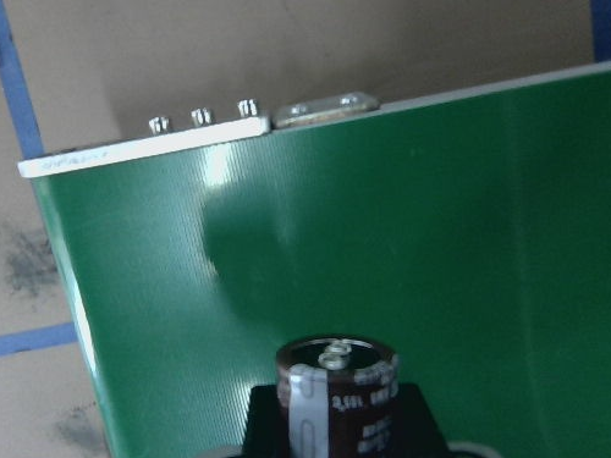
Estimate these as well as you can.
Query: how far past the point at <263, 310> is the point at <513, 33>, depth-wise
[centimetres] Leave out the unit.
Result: 4.1
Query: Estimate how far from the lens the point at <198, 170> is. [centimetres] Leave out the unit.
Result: 17.6
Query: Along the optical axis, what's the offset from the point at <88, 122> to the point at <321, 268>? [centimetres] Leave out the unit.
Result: -5.5
